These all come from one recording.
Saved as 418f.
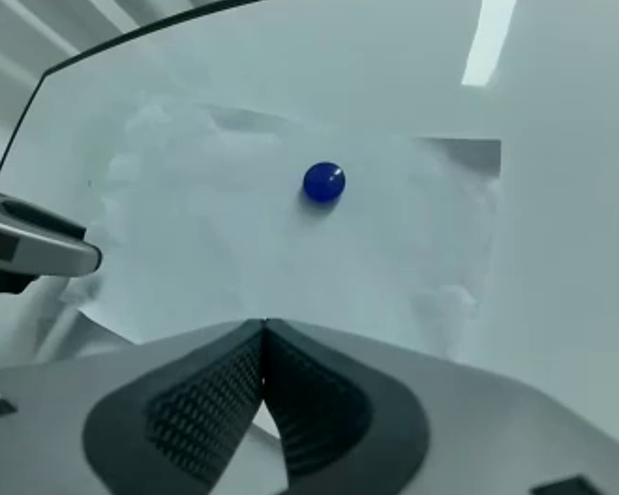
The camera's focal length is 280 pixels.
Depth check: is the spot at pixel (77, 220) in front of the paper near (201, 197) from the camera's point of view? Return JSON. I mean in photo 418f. {"result": false}
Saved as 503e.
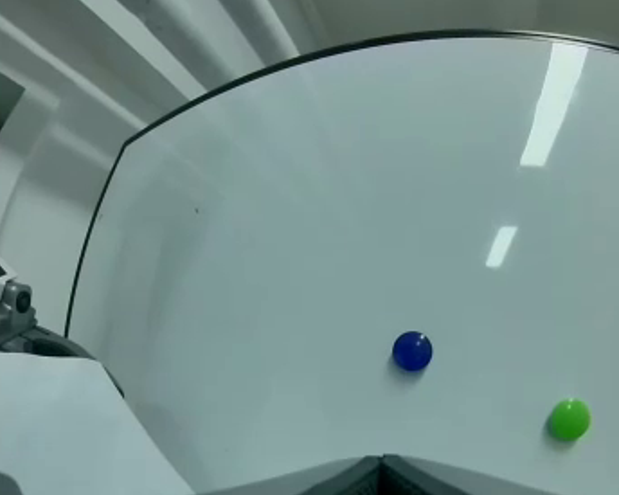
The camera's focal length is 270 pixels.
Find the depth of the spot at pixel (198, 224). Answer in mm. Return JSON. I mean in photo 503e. {"result_mm": 357}
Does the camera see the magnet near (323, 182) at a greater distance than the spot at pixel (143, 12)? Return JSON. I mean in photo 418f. {"result": false}
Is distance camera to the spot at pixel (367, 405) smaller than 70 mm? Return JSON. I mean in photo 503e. {"result": false}
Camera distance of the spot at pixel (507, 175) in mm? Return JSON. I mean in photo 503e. {"result_mm": 197}
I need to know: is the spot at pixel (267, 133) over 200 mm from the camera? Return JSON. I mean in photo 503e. {"result": true}
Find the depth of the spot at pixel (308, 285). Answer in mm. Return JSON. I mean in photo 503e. {"result_mm": 243}
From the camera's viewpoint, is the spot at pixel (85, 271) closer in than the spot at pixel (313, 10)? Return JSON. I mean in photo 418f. {"result": true}
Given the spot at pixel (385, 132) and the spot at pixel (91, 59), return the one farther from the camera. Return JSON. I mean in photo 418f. {"result": "spot at pixel (91, 59)"}
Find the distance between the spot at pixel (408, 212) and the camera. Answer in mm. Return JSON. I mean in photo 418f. {"result_mm": 180}
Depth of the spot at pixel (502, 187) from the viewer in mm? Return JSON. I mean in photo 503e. {"result_mm": 195}
